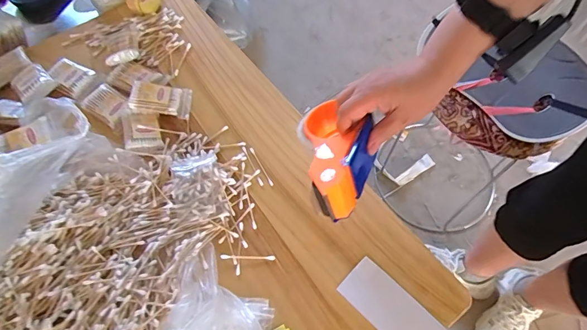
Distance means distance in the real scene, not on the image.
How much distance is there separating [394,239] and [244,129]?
0.946 ft

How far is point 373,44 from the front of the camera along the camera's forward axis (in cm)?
140.3

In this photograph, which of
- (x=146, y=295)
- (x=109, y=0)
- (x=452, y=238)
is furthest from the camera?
(x=452, y=238)

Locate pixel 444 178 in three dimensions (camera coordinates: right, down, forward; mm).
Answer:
(454, 39, 1160)

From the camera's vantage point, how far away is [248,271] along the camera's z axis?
0.512 m

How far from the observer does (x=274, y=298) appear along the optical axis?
498mm

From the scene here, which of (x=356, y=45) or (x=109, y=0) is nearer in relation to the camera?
(x=109, y=0)

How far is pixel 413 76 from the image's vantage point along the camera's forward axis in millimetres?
419

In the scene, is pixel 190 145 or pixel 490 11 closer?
pixel 490 11

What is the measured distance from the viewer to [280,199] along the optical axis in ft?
1.849

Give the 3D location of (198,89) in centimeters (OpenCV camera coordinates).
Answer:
(-16.2, -12.9, 66.0)

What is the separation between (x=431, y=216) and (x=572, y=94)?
1.532 feet

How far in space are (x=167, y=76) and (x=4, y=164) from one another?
295 millimetres

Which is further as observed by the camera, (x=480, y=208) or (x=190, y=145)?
(x=480, y=208)

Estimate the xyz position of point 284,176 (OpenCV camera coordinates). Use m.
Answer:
(-0.014, 0.017, 0.586)

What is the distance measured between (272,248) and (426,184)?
0.751m

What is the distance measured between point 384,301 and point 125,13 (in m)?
0.681

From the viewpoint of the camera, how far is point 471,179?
1.155 m

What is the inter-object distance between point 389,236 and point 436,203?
638 mm

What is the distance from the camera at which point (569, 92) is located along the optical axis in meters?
0.770

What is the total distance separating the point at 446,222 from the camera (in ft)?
3.547

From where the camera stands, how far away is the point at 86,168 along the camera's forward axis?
0.552 m

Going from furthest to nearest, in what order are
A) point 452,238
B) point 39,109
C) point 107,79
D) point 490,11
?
point 452,238 → point 107,79 → point 39,109 → point 490,11
